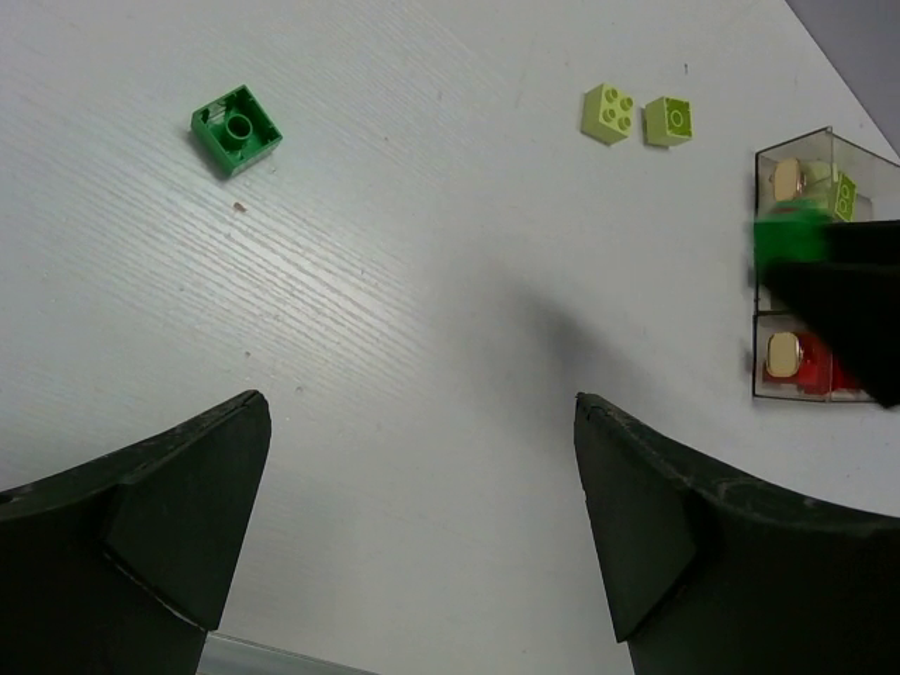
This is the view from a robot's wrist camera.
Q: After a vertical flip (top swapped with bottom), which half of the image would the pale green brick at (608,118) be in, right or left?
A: Right
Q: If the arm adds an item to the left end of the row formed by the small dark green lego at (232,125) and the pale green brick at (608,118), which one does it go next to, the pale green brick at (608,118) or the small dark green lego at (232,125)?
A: The small dark green lego
